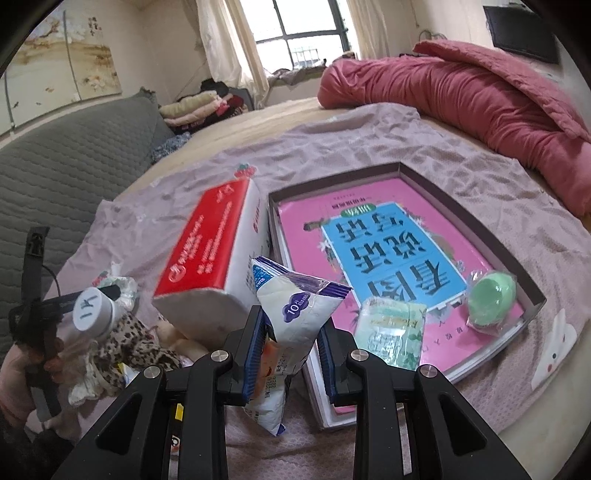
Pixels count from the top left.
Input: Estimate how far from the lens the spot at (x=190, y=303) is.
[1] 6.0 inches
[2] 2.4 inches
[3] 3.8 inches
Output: 1
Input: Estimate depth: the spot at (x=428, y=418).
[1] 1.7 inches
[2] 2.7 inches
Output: 1
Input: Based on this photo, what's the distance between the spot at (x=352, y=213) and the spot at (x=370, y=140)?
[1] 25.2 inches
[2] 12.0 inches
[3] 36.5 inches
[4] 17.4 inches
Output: 2
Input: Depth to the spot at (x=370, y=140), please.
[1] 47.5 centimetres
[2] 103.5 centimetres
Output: 1
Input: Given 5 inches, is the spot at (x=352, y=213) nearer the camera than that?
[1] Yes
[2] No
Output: 2
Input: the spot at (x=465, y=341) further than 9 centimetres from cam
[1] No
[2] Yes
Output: 2
